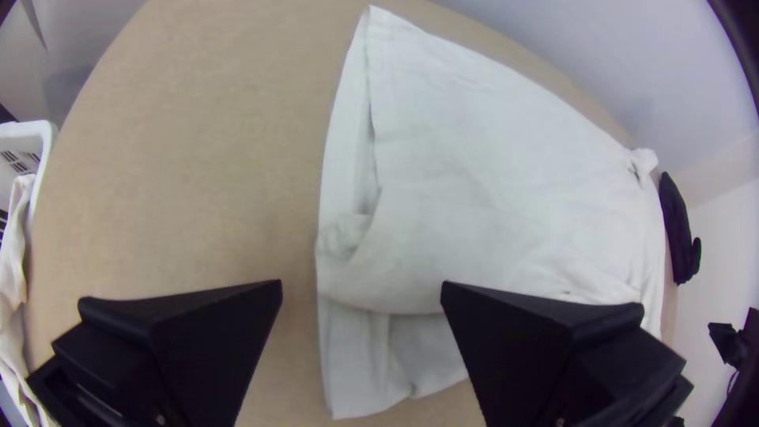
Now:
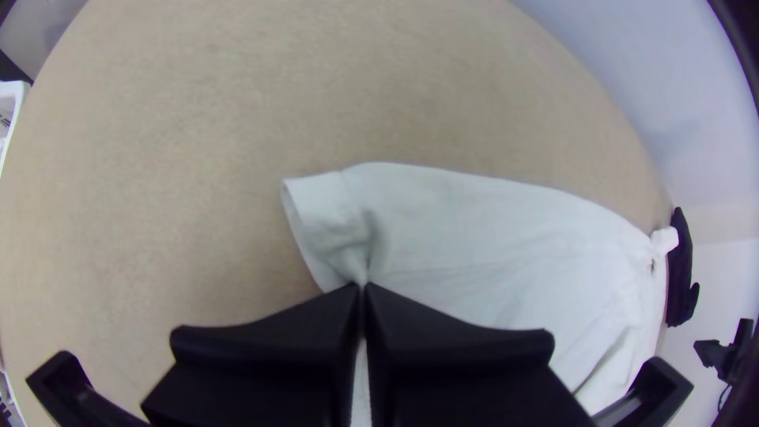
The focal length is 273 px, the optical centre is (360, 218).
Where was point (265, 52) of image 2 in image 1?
[299, 90]
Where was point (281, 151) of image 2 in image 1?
[327, 162]
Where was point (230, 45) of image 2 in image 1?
[269, 86]
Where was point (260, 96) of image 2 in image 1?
[303, 123]
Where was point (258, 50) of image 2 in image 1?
[293, 89]
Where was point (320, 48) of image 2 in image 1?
[340, 85]
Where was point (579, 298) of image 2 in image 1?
[576, 256]
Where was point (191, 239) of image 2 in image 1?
[264, 234]
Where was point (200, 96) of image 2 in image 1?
[254, 126]
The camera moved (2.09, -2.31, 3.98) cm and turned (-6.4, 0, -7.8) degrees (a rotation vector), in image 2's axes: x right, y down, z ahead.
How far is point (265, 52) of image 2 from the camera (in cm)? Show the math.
Match in image 1: (299, 90)
Lens distortion: too large to triangulate
Estimated depth ≈ 11.5 cm
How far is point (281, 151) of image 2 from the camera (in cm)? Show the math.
Match in image 1: (327, 162)
Lens distortion: small
Without the rotation = (327, 162) rotated by (6.4, 0, 7.8) degrees = (336, 125)
Shift in x = 336 - 281 = 55 px
Pixels from centre = 336 - 360 = -24 px
Depth = (focal length × move right - pixels from centre × move ahead) / shift = (273 × 2.09 - (-24) × 3.98) / 55 = (570.57 - (-95.52)) / 55 = 666.09 / 55 = 12.1 cm
